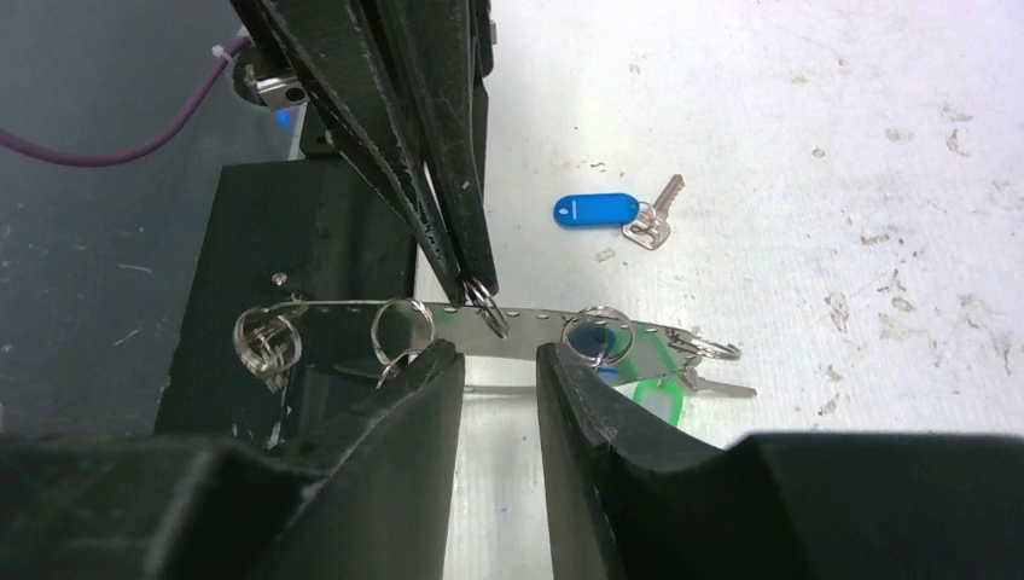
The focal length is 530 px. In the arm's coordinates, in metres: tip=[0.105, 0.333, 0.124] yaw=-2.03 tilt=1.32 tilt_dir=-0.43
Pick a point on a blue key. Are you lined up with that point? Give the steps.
Blue key: pixel (588, 210)
Going straight down, the gripper lands at: (500, 360)
Offset right in the image ≈ 0.037 m
Offset up in the image ≈ 0.123 m
Image right, in the arm's axes = (cos(yaw), sin(yaw)) = (cos(-2.03), sin(-2.03)) = (-0.443, -0.896)
Image up, in the arm's axes = (-sin(yaw), cos(yaw)) = (0.896, -0.443)
Move = offset right · image right + offset up · image up = 0.037 · (-0.443, -0.896) + 0.123 · (0.896, -0.443) = (0.094, -0.088) m
Target = tip + move = (0.105, 0.333) + (0.094, -0.088) = (0.199, 0.245) m
Length of the move = √(0.094² + (-0.088)²) = 0.129 m
Lined up (within 0.02 m)? 0.129 ≥ 0.02, so no
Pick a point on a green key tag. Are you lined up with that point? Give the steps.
Green key tag: pixel (659, 392)
Going straight down, the gripper lands at: (500, 360)
Offset right in the image ≈ 0.064 m
Offset up in the image ≈ 0.016 m (as if seen from straight overhead; perspective puts the point's pixel below the landing spot)
Image right, in the arm's axes = (cos(yaw), sin(yaw)) = (cos(-2.03), sin(-2.03)) = (-0.443, -0.896)
Image up, in the arm's axes = (-sin(yaw), cos(yaw)) = (0.896, -0.443)
Move = offset right · image right + offset up · image up = 0.064 · (-0.443, -0.896) + 0.016 · (0.896, -0.443) = (-0.014, -0.064) m
Target = tip + move = (0.105, 0.333) + (-0.014, -0.064) = (0.091, 0.269) m
Length of the move = √((-0.014)² + (-0.064)²) = 0.066 m
Lined up (within 0.02 m)? 0.066 ≥ 0.02, so no
